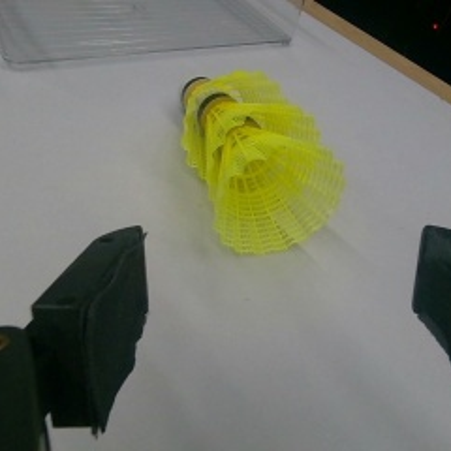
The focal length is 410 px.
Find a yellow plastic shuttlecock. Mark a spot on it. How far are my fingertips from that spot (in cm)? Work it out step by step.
Where the fingertips would meet: at (277, 249), depth ≈ 11.2 cm
Yellow plastic shuttlecock: at (271, 186), depth ≈ 22.1 cm
Forward = object depth - fingertip depth = 22.1 - 11.2 = 10.9 cm
Right of the fingertips ≈ 0.5 cm
Down from the fingertips ≈ -2.7 cm
Distance = sqrt(forward^2 + right^2 + down^2) = sqrt(10.9^2 + 0.5^2 + (-2.7)^2) = 11.2 cm
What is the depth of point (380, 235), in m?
0.24
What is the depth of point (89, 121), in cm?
24.9
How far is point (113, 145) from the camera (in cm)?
23.8
